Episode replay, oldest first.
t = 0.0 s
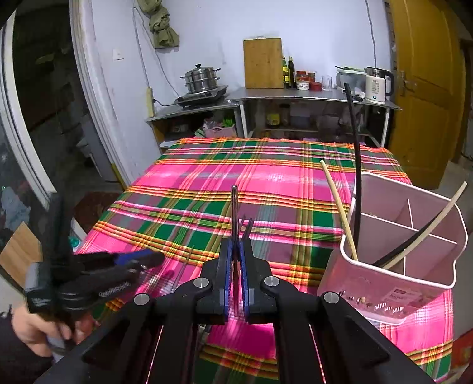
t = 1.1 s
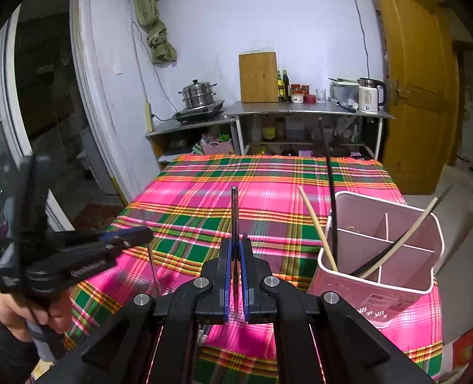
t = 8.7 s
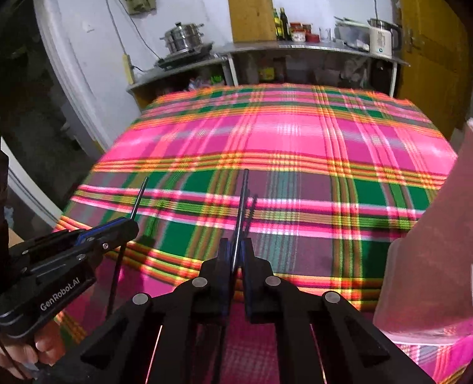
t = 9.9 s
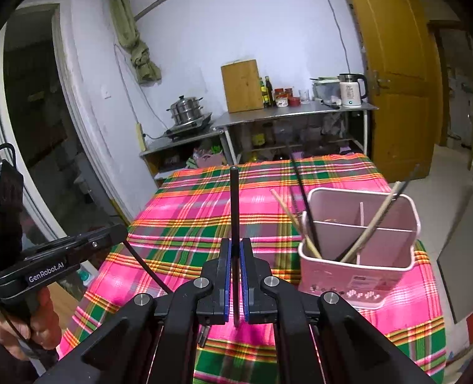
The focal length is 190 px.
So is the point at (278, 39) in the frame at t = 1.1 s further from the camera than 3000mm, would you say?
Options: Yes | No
No
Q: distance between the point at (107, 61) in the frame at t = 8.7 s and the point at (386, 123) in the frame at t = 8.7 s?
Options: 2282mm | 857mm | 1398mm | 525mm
1398mm
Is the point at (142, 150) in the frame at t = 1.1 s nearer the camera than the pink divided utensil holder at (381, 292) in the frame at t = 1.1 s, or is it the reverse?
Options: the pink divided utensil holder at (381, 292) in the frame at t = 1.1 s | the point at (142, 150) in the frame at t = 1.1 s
the pink divided utensil holder at (381, 292) in the frame at t = 1.1 s
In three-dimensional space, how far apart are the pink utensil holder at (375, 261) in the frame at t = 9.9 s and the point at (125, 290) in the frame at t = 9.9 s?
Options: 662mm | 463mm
463mm
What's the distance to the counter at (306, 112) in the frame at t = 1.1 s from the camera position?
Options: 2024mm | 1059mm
1059mm
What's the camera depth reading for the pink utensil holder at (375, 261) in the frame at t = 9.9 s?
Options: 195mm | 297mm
195mm
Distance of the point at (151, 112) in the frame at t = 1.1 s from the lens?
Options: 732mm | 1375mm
1375mm
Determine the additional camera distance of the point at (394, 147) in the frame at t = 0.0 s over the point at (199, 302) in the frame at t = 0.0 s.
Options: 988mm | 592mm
988mm
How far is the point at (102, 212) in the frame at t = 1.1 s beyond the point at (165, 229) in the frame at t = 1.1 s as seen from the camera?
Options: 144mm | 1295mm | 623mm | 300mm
1295mm
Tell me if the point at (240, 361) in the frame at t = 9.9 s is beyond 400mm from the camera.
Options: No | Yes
No
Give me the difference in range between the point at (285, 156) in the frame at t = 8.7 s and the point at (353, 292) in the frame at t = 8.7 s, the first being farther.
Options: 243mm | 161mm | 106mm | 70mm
106mm
